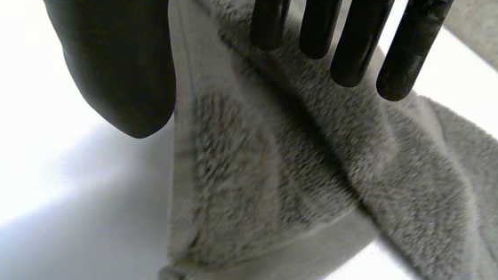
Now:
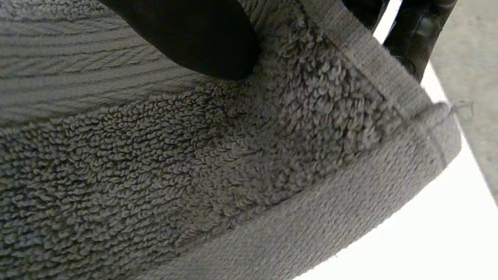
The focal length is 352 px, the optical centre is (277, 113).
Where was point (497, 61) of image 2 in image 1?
out of view
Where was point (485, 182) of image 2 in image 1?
out of view
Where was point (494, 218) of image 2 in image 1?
out of view
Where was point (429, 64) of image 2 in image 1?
out of view
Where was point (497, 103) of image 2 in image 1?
out of view
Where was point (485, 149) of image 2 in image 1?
out of view
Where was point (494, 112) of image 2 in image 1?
out of view
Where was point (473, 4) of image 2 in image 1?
out of view
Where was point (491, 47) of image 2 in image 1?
out of view
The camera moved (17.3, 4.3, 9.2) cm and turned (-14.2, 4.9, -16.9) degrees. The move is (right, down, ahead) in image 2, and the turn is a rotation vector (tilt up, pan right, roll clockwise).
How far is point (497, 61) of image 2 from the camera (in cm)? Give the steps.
Same point in image 1: out of view, so can't triangulate
Depth ≈ 49.4 cm
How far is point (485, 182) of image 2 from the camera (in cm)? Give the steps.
Same point in image 1: out of view, so can't triangulate
Depth ≈ 52.9 cm
